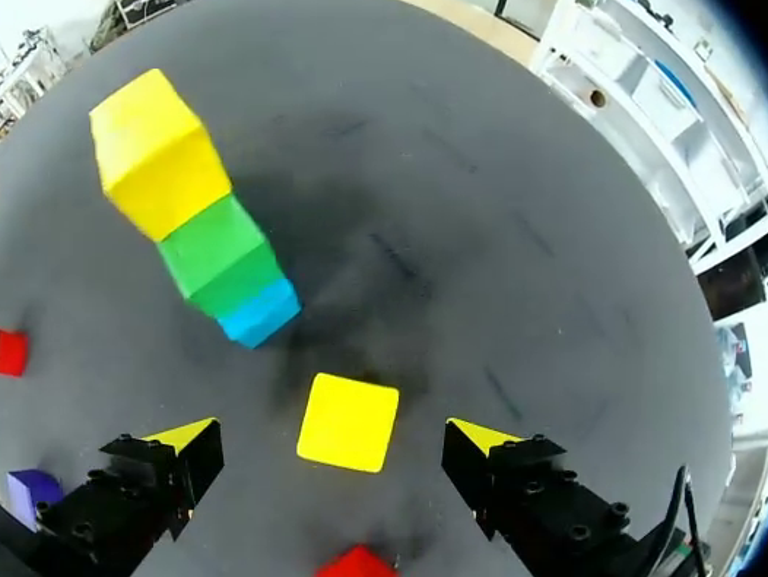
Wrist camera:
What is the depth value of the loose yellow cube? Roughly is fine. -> About 100 mm.
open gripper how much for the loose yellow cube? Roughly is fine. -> 30 mm or so.
